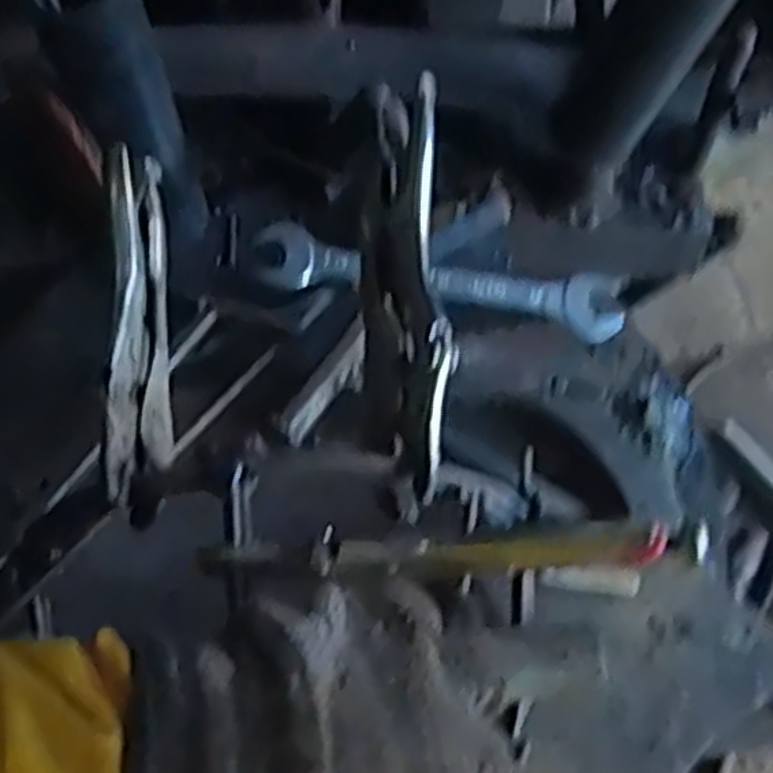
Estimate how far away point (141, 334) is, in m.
0.425
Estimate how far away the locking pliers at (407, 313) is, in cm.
44.7
